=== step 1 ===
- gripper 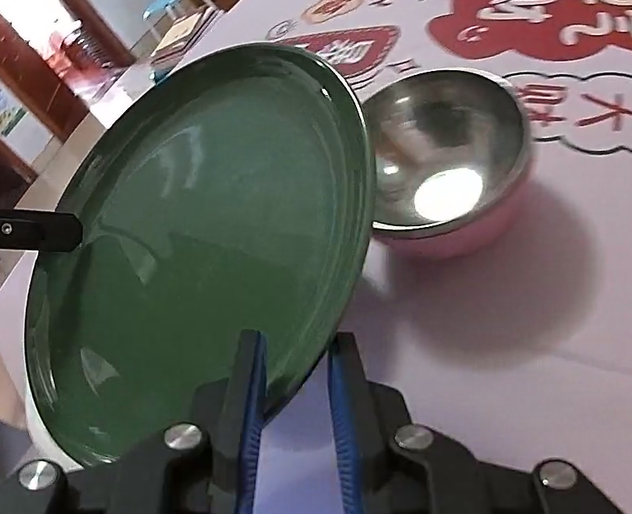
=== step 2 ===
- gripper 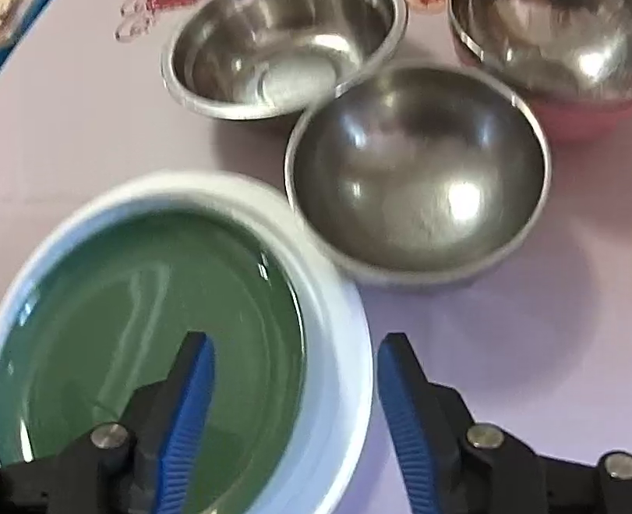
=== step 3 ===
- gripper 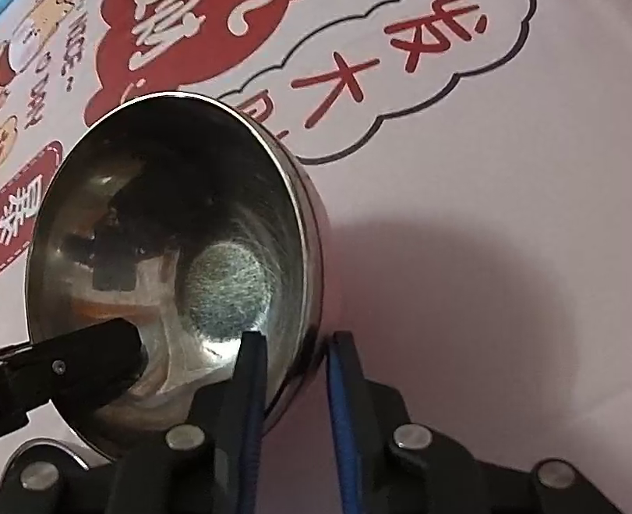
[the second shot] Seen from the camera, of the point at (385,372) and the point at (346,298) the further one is the point at (346,298).
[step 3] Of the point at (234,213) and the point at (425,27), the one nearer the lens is the point at (234,213).
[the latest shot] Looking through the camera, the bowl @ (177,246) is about 17.5 cm away.
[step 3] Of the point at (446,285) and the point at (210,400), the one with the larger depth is the point at (446,285).
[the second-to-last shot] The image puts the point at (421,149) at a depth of 21.1 cm.
